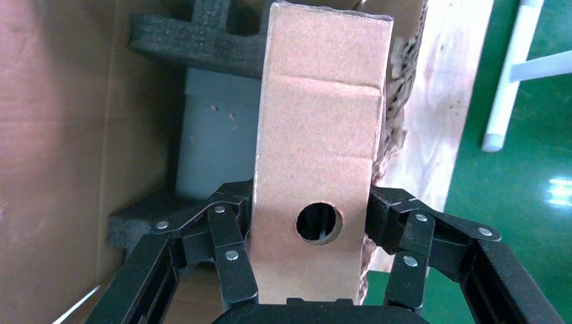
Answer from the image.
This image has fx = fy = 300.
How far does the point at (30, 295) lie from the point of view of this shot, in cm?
27.4
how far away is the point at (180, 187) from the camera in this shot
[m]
0.470
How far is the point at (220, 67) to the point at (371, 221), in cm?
29.9
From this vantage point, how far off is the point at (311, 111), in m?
0.123
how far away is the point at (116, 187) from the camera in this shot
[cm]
38.0
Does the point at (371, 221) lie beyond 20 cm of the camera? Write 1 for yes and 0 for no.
0
